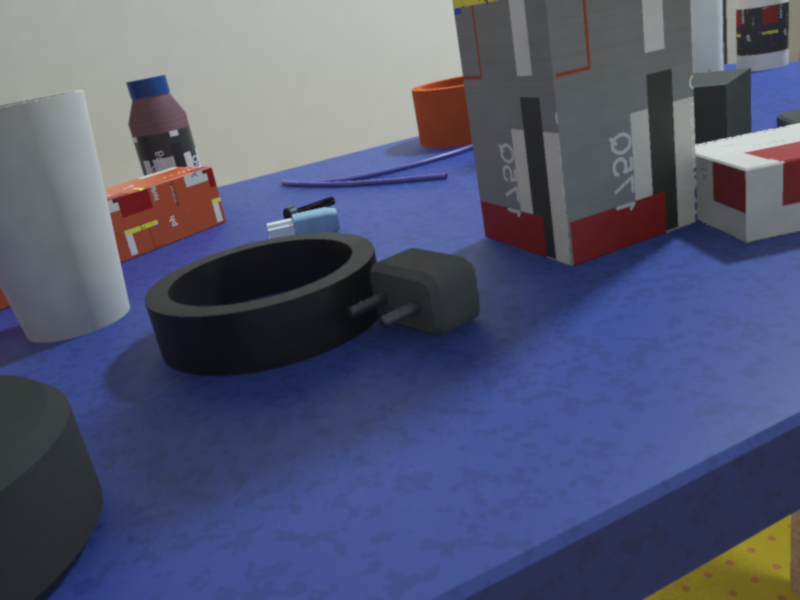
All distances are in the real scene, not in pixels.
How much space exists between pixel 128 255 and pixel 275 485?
30.0cm

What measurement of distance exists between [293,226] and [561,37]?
195 millimetres

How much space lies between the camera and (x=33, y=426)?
0.17m

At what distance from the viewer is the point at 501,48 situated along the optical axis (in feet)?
1.00

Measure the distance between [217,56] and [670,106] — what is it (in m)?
0.67

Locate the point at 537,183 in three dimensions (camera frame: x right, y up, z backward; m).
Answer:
(0.058, 0.049, -0.313)

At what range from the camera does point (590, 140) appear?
29.7 cm

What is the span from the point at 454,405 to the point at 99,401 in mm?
134

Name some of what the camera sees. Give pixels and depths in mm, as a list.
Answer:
- bottle (159, 127): 560 mm
- cup (56, 221): 318 mm

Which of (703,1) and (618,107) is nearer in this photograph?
(618,107)

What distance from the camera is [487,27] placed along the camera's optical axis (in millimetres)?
311

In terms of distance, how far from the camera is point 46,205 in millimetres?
314

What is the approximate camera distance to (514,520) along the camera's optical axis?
167 mm

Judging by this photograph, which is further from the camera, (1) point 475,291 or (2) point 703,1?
(2) point 703,1

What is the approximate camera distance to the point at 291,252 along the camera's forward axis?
338 mm

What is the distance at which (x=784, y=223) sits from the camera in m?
0.30

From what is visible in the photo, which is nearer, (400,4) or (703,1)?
(703,1)

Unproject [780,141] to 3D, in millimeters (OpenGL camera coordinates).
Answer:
(164, 68, -319)
